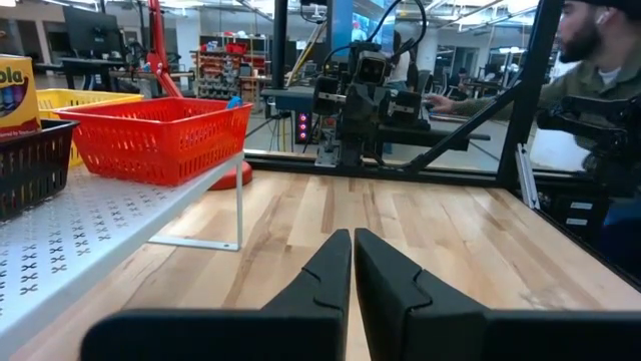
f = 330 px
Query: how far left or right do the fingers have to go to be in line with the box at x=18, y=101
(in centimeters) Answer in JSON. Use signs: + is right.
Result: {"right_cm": -20.3}
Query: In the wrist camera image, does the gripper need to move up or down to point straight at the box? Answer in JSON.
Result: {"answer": "up"}
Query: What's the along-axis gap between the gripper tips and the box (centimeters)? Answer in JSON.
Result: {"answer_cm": 11.1}
